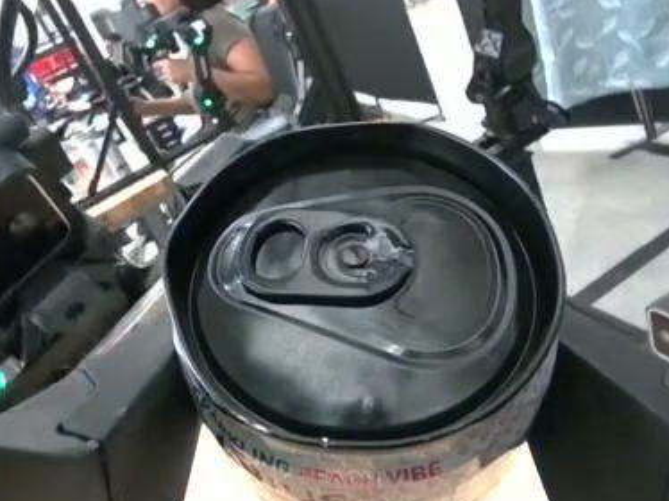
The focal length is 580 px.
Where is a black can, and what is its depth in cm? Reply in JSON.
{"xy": [365, 290], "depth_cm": 7.8}
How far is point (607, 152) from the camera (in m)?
2.750
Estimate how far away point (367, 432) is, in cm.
7.2
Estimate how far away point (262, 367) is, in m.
0.077
